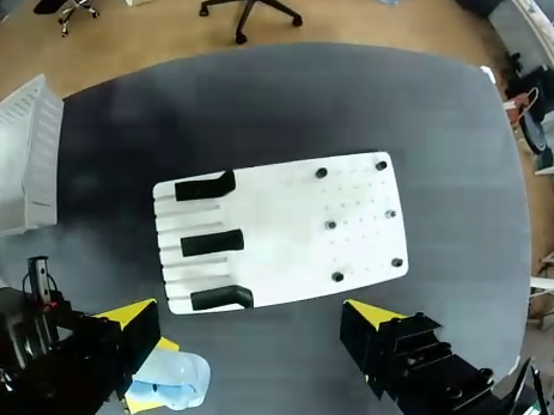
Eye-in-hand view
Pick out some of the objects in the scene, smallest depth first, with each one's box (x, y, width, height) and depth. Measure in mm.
1. large water bottle: [127, 349, 84, 61]; 95 mm
2. white plastic board: [153, 152, 255, 163]; 274 mm

